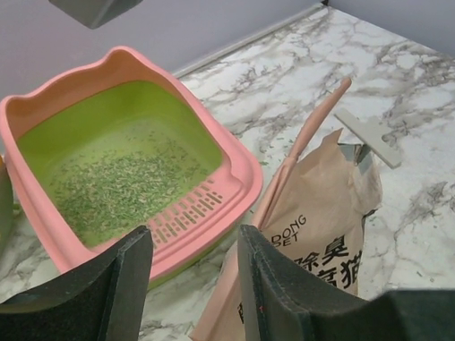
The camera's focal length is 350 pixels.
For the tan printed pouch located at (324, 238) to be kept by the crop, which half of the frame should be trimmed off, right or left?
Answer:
Left.
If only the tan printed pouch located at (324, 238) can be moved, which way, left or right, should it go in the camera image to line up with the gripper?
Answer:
Left.
